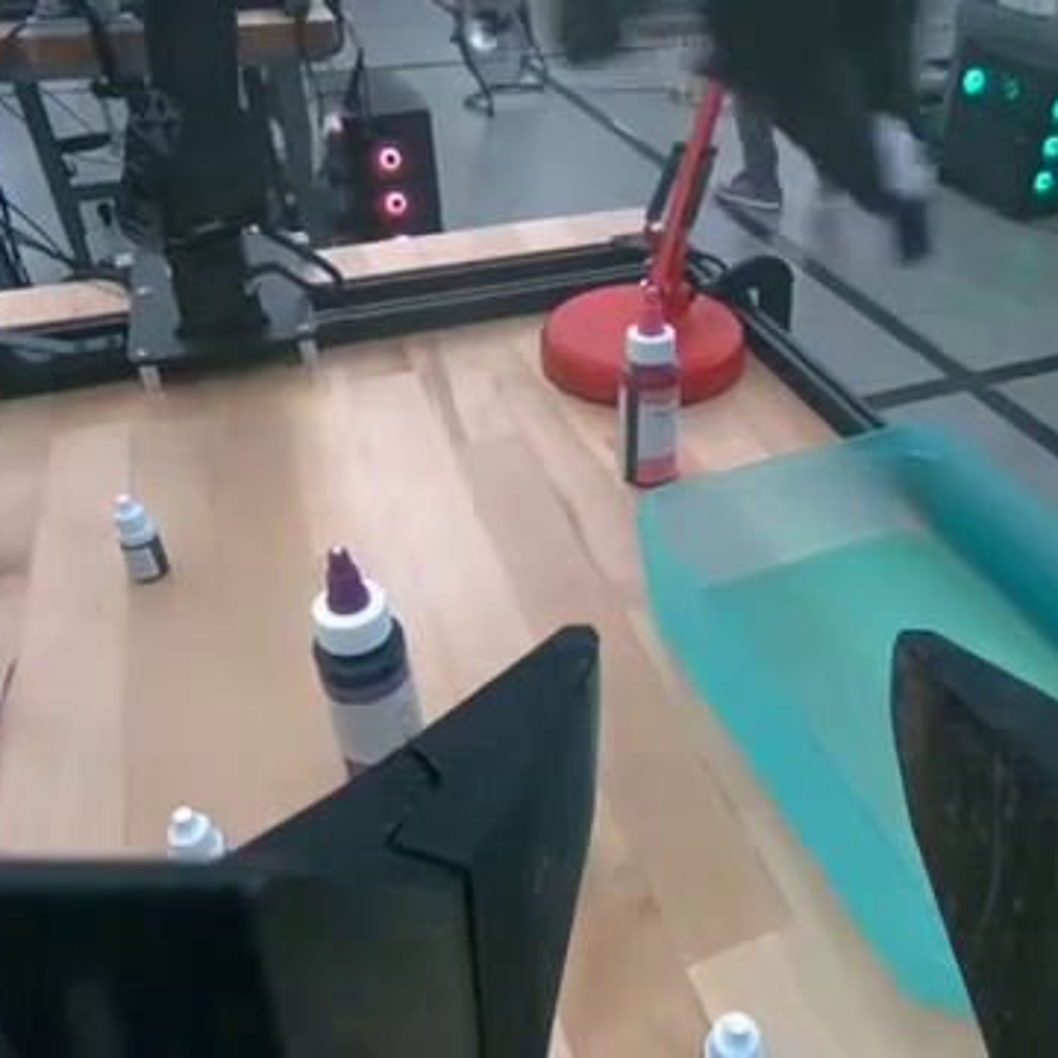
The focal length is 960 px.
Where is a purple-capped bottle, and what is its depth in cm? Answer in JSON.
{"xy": [362, 671], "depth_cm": 35.8}
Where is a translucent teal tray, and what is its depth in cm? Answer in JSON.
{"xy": [853, 542], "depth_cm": 53.7}
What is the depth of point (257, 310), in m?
0.69
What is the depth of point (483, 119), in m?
4.09
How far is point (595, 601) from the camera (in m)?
0.50
